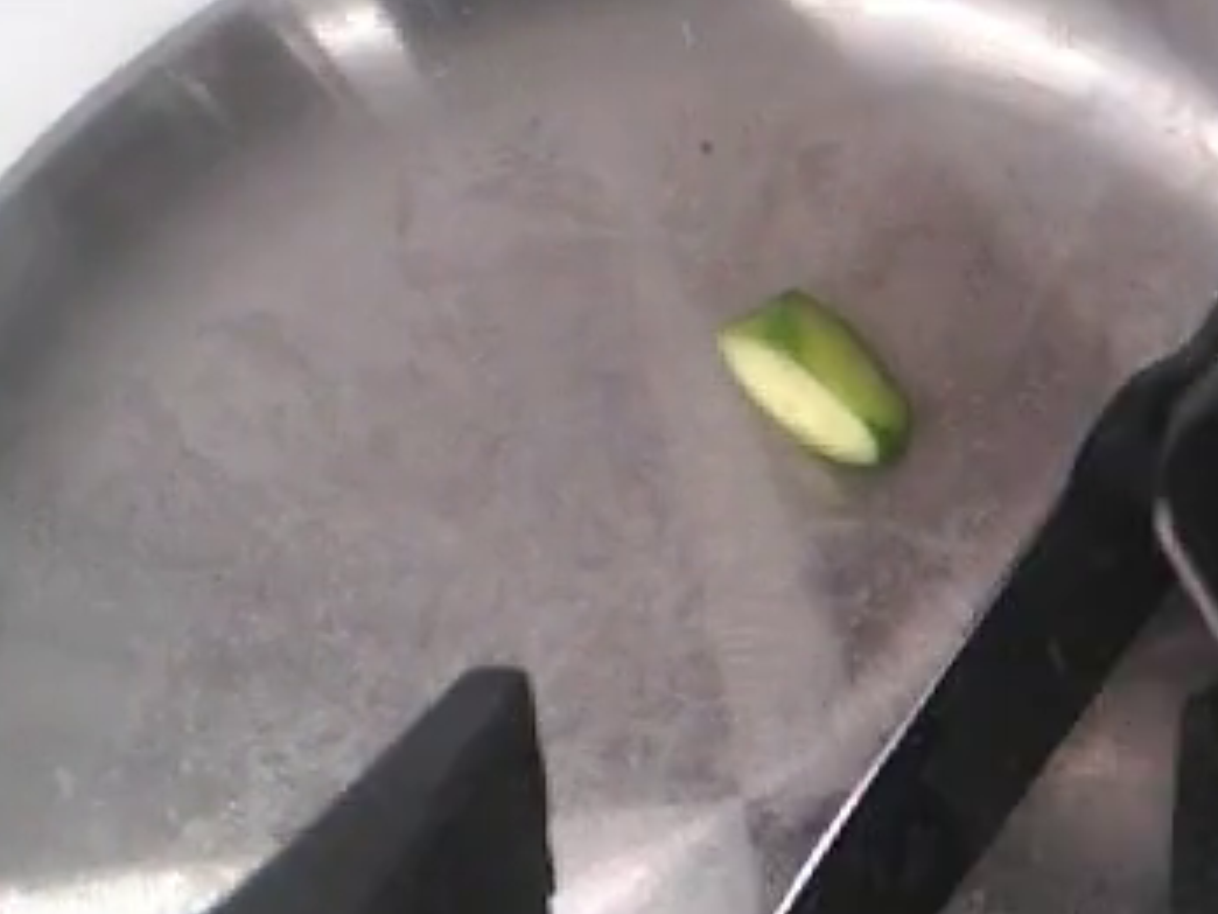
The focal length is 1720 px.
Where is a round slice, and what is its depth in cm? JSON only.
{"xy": [806, 369], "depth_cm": 21.8}
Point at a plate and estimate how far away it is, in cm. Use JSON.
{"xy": [309, 397], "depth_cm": 23.7}
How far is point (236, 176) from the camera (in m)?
0.241
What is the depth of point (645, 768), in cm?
22.5
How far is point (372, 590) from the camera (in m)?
0.231
